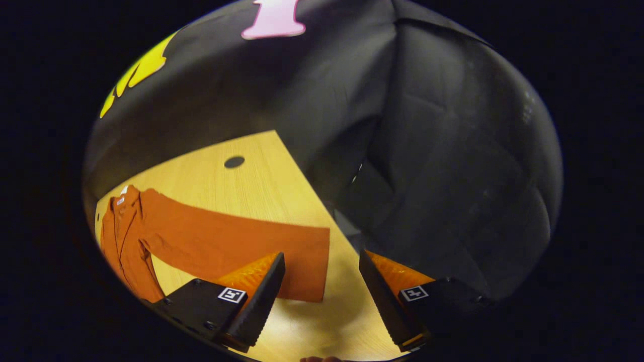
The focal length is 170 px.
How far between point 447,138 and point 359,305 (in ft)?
1.568

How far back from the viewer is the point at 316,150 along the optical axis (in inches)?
23.62

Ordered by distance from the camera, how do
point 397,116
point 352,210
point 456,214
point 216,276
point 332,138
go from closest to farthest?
point 216,276 → point 456,214 → point 397,116 → point 332,138 → point 352,210

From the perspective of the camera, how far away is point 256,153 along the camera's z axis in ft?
1.180

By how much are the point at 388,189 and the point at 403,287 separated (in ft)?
1.958

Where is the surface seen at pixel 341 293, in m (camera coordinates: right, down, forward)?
(0.021, 0.134, 0.138)

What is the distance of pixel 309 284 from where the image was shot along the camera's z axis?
0.146 meters

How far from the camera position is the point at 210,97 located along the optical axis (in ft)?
0.960

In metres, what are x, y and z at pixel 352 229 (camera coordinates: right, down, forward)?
(0.209, 0.349, 1.076)

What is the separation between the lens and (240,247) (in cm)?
17.7

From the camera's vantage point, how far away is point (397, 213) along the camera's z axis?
2.009 feet

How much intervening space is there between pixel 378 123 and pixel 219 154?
56.8 cm

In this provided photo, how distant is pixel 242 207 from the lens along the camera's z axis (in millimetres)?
231

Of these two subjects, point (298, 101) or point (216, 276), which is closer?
point (216, 276)

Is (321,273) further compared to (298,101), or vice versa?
(298,101)

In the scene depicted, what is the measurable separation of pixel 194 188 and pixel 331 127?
48.2cm

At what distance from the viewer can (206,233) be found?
0.184 m

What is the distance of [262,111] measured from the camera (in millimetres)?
414

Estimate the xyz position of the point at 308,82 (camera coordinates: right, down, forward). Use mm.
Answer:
(-44, -355, 397)

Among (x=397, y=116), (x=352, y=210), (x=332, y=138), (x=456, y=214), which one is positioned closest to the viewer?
(x=456, y=214)

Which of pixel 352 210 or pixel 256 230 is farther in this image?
pixel 352 210

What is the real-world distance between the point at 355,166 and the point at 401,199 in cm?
27.8

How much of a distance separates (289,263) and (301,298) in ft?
0.168
